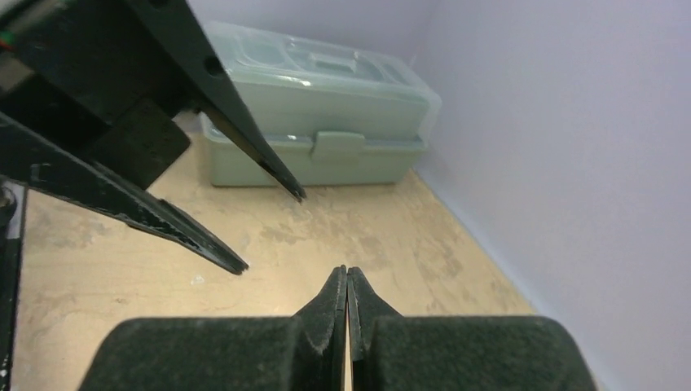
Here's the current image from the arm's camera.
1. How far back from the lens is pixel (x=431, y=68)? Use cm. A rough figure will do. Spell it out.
eighty-three centimetres
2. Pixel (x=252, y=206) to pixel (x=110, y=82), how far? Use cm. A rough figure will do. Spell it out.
forty-six centimetres
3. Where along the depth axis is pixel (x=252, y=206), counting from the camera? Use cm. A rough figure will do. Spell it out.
sixty centimetres
